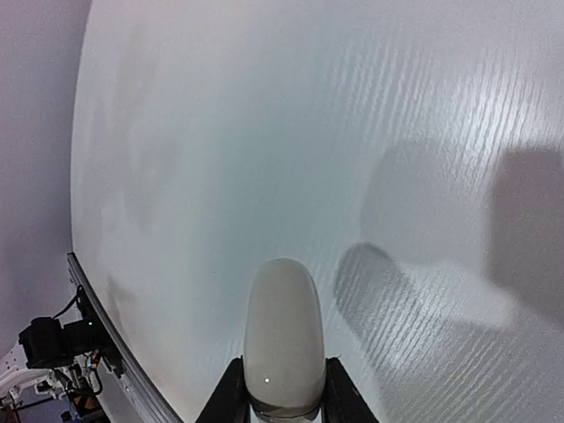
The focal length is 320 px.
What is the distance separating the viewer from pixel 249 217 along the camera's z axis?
7.78 inches

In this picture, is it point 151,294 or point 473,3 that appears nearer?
point 473,3

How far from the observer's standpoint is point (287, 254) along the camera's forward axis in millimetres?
181

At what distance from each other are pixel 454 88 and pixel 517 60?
3.0cm

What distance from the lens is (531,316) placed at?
0.099 meters

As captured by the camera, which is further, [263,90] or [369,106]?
[263,90]

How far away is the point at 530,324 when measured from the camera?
100 mm

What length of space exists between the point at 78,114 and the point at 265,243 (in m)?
0.456

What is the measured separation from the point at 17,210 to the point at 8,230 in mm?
48

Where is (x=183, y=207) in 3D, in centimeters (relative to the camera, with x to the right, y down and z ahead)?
(-7.8, -0.3, 24.5)

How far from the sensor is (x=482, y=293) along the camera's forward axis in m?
0.113

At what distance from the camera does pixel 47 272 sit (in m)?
0.589

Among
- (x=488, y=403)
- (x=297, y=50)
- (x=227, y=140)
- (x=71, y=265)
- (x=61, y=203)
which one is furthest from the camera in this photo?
(x=71, y=265)

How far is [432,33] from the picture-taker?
0.366 ft

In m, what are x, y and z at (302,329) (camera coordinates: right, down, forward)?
(0.005, 0.029, 0.075)

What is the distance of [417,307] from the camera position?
0.134m

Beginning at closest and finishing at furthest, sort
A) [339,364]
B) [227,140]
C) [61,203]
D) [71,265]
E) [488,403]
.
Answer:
[339,364]
[488,403]
[227,140]
[61,203]
[71,265]

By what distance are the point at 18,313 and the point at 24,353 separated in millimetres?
249

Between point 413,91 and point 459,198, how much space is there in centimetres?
4.9

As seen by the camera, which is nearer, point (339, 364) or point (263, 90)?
point (339, 364)

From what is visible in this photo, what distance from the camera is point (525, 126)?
95mm

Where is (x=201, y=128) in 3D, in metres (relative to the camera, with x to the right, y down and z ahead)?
(-0.057, -0.059, 0.218)
